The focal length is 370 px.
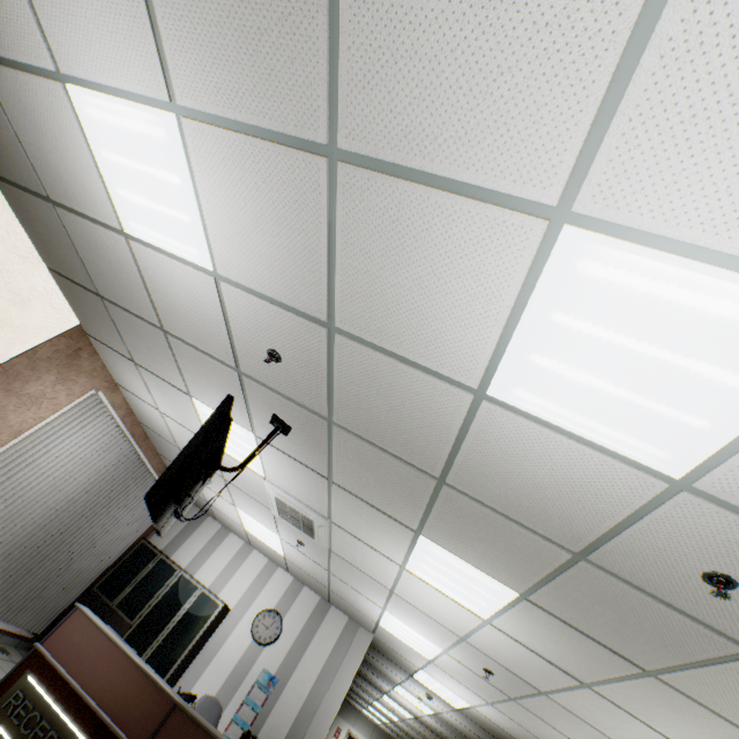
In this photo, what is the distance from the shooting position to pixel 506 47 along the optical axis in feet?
3.78

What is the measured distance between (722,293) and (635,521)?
1.39 meters

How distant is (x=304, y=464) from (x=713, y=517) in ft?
10.4

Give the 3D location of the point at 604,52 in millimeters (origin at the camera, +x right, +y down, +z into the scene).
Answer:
(669, -902, 1052)

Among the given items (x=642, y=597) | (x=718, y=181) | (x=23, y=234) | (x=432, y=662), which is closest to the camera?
(x=718, y=181)

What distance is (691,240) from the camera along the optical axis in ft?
3.94

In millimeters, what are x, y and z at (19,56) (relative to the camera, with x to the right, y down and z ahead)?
(-2219, -1985, 2340)

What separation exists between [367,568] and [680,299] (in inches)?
185

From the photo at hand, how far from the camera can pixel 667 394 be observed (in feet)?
5.02

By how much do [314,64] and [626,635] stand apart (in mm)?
4021

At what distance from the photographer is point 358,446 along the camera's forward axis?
3080mm

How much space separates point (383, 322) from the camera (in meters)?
2.10

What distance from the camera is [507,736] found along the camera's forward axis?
6.38 metres

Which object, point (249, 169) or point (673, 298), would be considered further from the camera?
point (249, 169)

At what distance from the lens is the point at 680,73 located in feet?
3.29

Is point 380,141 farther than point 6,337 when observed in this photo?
No

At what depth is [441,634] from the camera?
491cm

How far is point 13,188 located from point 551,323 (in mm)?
4838

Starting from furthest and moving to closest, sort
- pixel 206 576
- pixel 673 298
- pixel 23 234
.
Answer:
pixel 206 576 → pixel 23 234 → pixel 673 298

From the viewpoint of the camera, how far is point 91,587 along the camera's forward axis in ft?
23.3

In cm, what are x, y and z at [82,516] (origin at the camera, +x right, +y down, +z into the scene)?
(-473, 243, 609)

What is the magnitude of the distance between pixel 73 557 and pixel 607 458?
8.02 metres

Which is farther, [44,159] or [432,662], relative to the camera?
[432,662]
